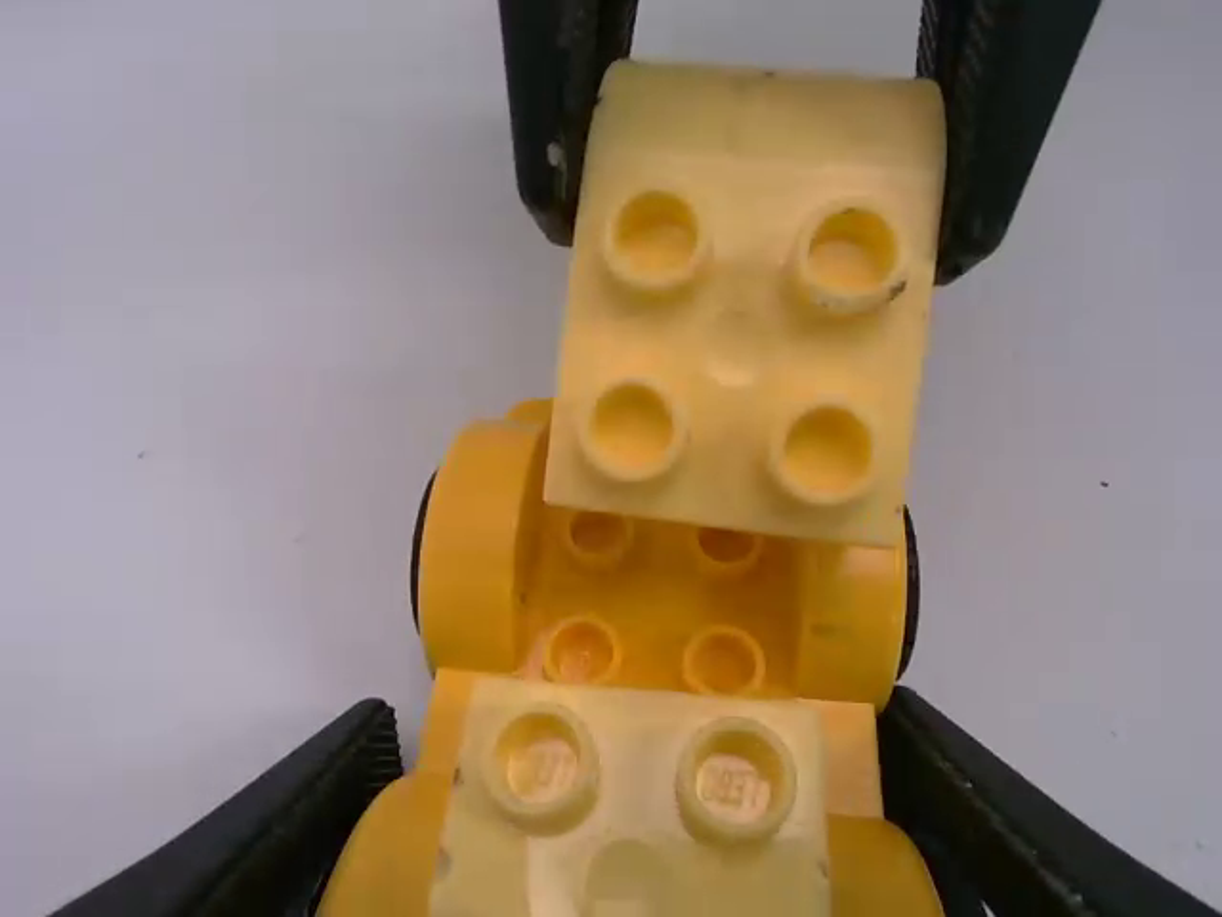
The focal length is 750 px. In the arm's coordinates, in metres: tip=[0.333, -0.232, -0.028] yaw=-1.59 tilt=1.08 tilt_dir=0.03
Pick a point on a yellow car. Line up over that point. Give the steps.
Yellow car: pixel (468, 562)
Spot straight below the gripper: (631, 736)
Gap right in the image ~ -0.015 m
Gap up in the image ~ 0.012 m
Image right, in the arm's axes = (cos(yaw), sin(yaw)) = (cos(-1.59), sin(-1.59)) = (-0.019, -1.000)
Image up, in the arm's axes = (-sin(yaw), cos(yaw)) = (1.000, -0.019)
Move = gap right * image right + gap up * image up = -0.015 * (-0.019, -1.000) + 0.012 * (1.000, -0.019) = (0.012, 0.015) m
Goal = tip + move = (0.333, -0.232) + (0.012, 0.015) = (0.345, -0.217) m
Distance to move = sqrt(0.012**2 + 0.015**2) = 0.019 m
Lined up to begin with (within 0.02 m)? 0.019 < 0.02, so yes
